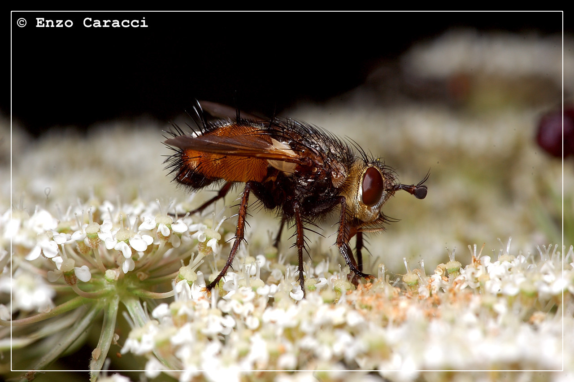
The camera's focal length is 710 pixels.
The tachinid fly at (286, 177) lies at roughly 3.4 centimetres from the camera.
